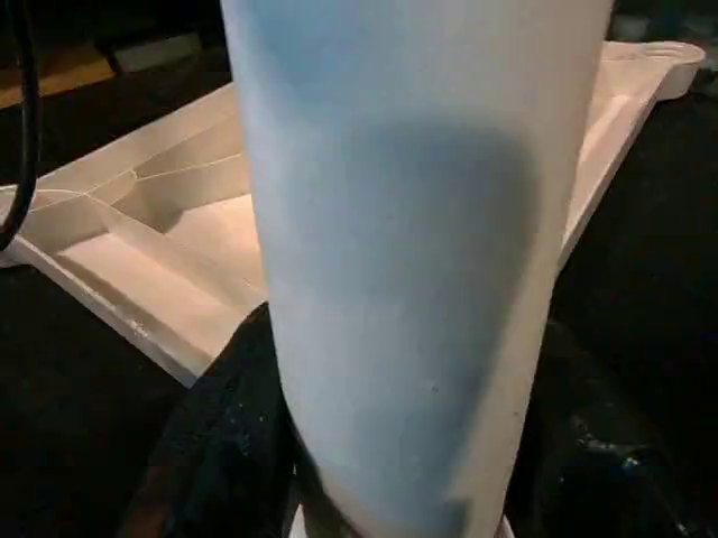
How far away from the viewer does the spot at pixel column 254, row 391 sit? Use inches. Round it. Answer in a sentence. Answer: The spot at pixel column 254, row 391 is at a depth of 3 in.
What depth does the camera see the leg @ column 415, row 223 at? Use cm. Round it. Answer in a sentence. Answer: The leg @ column 415, row 223 has a depth from the camera of 5 cm.
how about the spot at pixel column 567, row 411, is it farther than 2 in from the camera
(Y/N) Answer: Y
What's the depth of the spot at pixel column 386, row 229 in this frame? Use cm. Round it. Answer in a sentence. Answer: The spot at pixel column 386, row 229 is at a depth of 5 cm.
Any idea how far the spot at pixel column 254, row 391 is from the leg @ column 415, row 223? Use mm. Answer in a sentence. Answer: From the spot at pixel column 254, row 391 to the leg @ column 415, row 223 it is 40 mm.
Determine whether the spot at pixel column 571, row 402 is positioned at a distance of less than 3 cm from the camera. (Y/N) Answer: N
